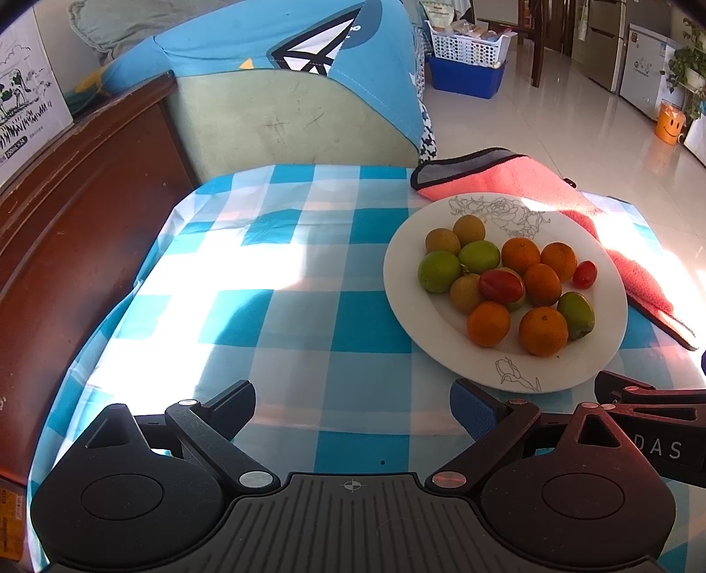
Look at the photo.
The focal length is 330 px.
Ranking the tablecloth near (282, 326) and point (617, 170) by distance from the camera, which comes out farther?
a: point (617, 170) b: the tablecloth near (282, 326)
a
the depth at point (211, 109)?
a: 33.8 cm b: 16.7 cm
a
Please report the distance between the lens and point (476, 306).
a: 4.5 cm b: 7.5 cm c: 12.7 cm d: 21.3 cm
d
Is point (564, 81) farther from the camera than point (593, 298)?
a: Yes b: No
a
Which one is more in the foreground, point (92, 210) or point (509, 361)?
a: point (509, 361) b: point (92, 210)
a
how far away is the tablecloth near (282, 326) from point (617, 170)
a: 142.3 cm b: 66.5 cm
a
